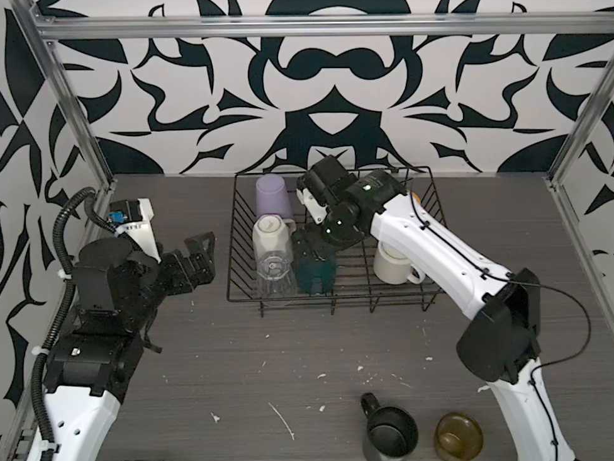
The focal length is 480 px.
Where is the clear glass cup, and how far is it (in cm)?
(275, 280), 92.2 cm
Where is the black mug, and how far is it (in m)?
(392, 431), 0.831 m
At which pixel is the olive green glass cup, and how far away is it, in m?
(459, 438), 0.820 m
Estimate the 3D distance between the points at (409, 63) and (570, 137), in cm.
46.7
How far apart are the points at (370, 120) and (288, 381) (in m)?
0.634
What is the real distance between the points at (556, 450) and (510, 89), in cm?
77.6
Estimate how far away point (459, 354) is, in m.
0.612
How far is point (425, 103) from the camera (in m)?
1.114
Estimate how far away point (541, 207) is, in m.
1.220
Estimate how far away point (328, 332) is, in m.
0.963
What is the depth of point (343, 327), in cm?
96.9
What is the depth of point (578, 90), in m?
1.084
